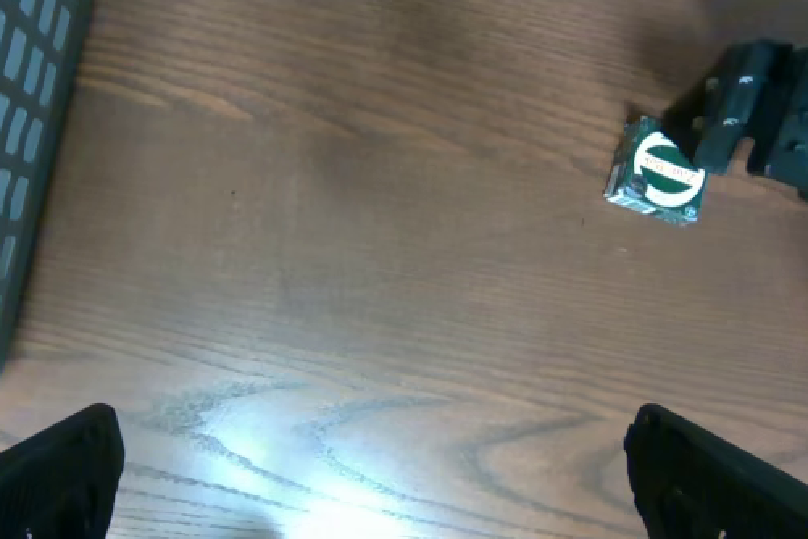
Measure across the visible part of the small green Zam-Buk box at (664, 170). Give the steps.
Physical size ~ 6.6 cm
Opposite edges: (617, 156), (706, 184)
Size in pixels = sqrt((706 - 617)**2 + (184 - 156)**2) = 93 px
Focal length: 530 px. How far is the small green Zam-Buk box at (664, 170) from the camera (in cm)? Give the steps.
Depth = focal length * physical size / size in pixels = 530 * 6.6 / 93 = 37.6 cm
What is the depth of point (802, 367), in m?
0.41
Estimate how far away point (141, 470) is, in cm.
36.2
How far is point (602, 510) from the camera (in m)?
0.39
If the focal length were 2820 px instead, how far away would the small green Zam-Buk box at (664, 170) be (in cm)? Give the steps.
Depth = focal length * physical size / size in pixels = 2820 * 6.6 / 93 = 200.1 cm
